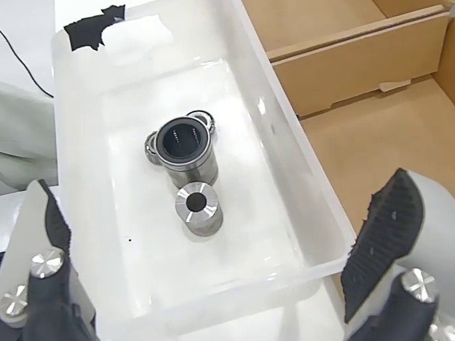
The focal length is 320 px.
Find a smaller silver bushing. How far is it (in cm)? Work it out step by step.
Location: (199, 213)
Endpoints: (178, 216), (220, 202)
Apparent span = √((220 - 178)² + (216 - 202)²) = 44 px
Physical span ≈ 3.7 cm
Distance = focal length × physical span / apparent span = 320 × 3.7 / 44 = 26.9 cm
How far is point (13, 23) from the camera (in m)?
1.439
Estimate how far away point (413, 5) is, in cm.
35.2
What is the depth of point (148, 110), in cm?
38.5
